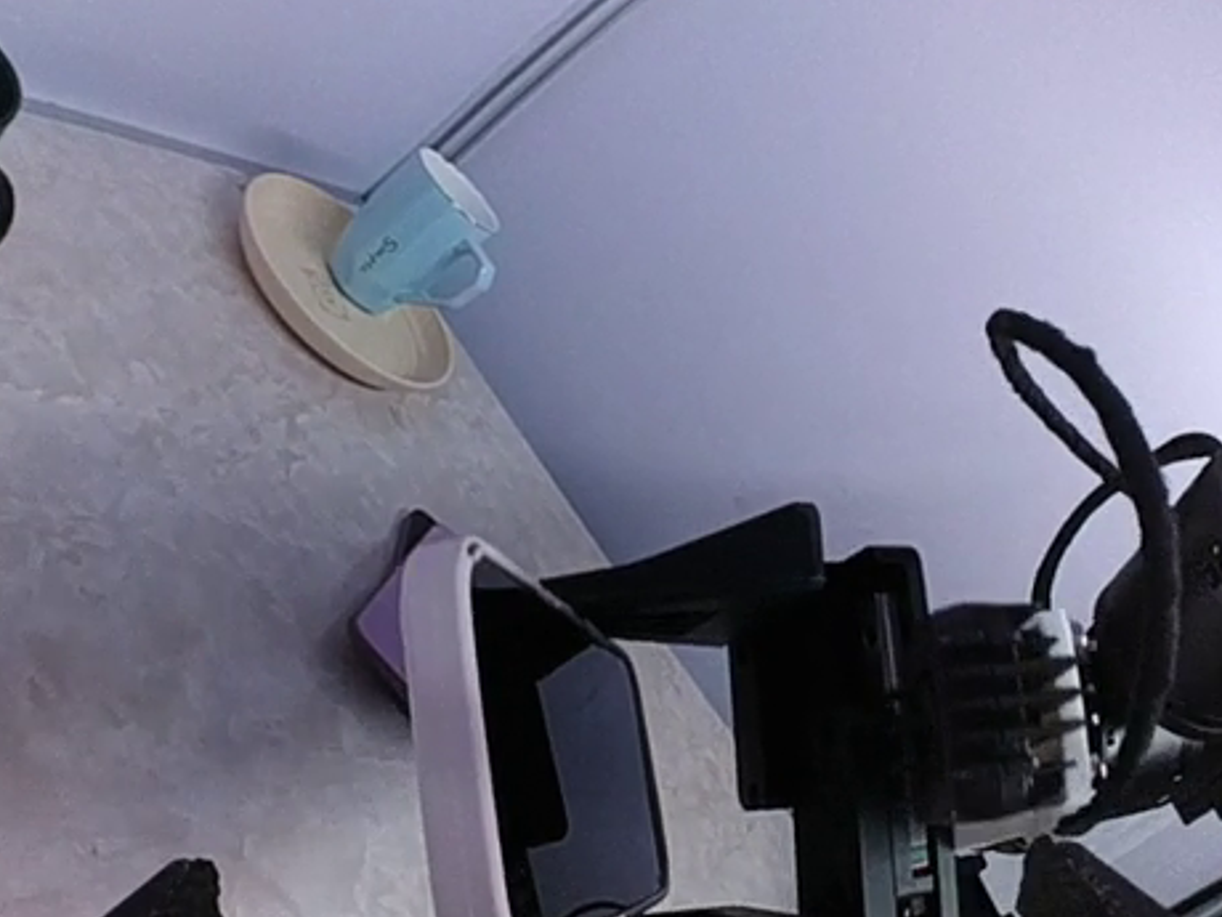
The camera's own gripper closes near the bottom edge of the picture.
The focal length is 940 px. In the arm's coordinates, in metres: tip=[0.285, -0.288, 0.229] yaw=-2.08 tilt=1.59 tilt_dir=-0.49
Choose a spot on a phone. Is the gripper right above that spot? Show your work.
Phone: pixel (551, 673)
Where the gripper would land: below the image
Gap right in the image ≈ 0.020 m
Gap up in the image ≈ 0.094 m
Image right, in the arm's axes = (cos(yaw), sin(yaw)) = (cos(-2.08), sin(-2.08)) = (-0.487, -0.873)
Image up, in the arm's axes = (-sin(yaw), cos(yaw)) = (0.873, -0.487)
Move = gap right × image right + gap up × image up = 0.020 × (-0.487, -0.873) + 0.094 × (0.873, -0.487) = (0.072, -0.063) m
New position = tip + move = (0.285, -0.288) + (0.072, -0.063) = (0.357, -0.351) m
Length of the move = √(0.072² + (-0.063)²) = 0.096 m
Lined up (within 0.02 m)? 0.096 ≥ 0.02, so no
